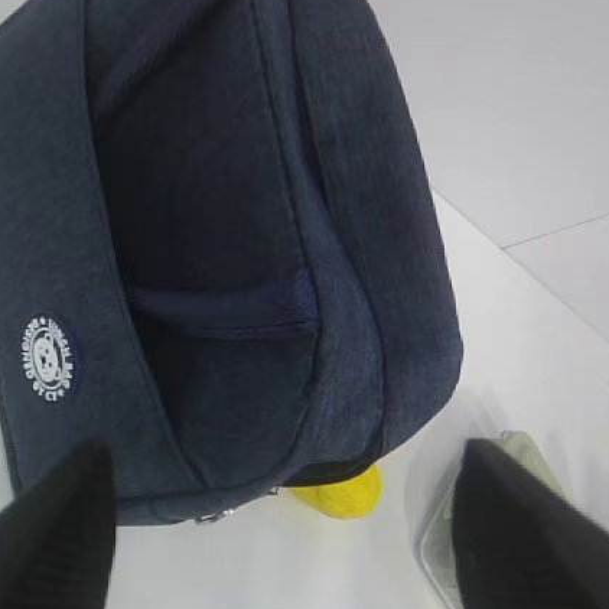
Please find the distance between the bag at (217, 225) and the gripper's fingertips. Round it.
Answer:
roughly 13 centimeters
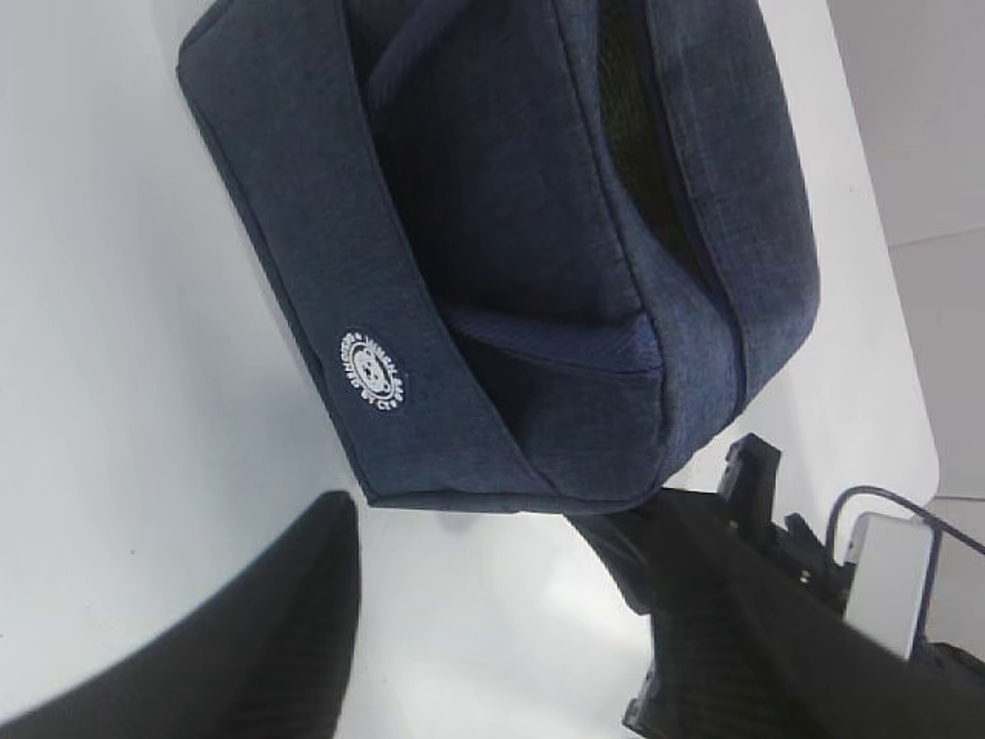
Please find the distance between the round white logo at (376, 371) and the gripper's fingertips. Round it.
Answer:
roughly 15 centimeters
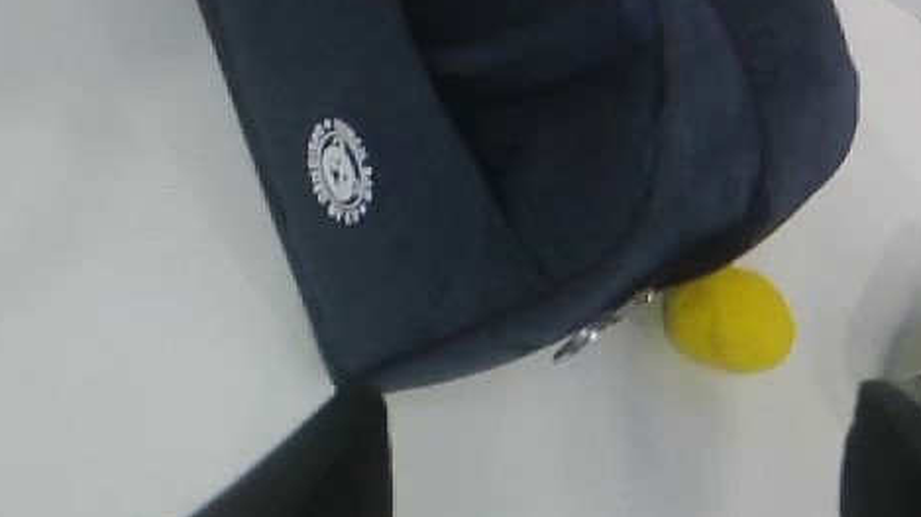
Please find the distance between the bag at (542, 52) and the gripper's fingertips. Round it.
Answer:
roughly 15 centimeters
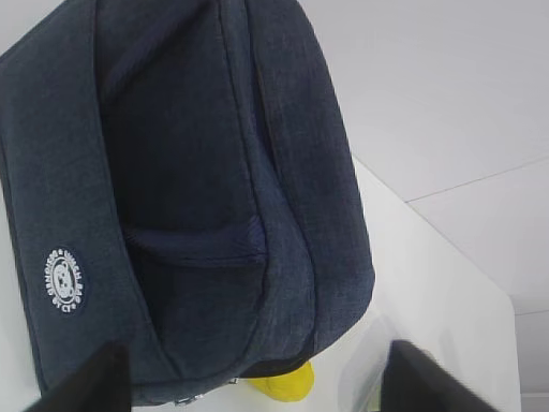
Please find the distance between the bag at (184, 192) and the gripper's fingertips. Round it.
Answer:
roughly 13 centimeters
